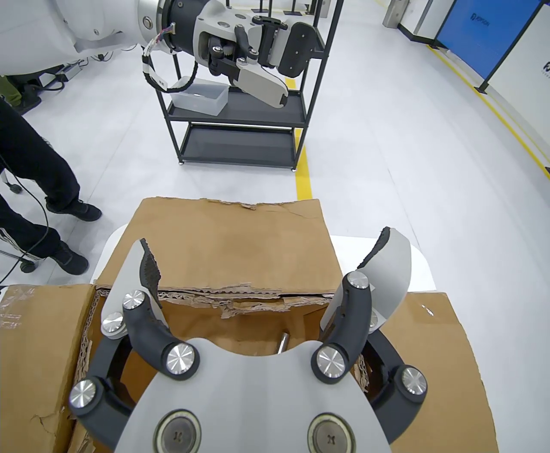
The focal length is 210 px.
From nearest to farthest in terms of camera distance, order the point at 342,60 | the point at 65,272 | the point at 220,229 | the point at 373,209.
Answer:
the point at 220,229 < the point at 65,272 < the point at 373,209 < the point at 342,60

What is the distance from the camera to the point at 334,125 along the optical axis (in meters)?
1.620

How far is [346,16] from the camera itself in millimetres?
3048

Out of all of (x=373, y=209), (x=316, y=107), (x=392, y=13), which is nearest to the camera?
(x=373, y=209)

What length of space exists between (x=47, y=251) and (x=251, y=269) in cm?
106.1

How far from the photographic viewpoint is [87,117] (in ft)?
4.929

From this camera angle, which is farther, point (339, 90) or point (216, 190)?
point (339, 90)

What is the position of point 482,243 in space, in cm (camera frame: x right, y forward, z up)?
(136.0, 115.5, -11.5)

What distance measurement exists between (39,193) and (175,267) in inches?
61.27

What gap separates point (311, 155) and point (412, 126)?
1070mm

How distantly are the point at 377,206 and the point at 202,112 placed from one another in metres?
1.155

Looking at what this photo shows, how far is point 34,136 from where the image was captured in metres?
0.697

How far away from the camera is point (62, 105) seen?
5.146 feet

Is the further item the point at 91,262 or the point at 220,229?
the point at 91,262

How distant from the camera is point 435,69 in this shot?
2.392m

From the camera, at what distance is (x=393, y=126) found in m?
1.670

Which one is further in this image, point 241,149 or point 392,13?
point 392,13

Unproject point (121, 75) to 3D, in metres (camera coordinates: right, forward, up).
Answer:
(-1.278, 1.803, 1.361)

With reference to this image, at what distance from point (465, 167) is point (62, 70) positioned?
3.627 metres

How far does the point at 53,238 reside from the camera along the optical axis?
32.51 inches

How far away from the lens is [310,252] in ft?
0.682

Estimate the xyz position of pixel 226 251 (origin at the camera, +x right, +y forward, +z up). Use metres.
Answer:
(-0.036, 0.206, -0.028)

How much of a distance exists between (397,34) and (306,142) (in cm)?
339.4
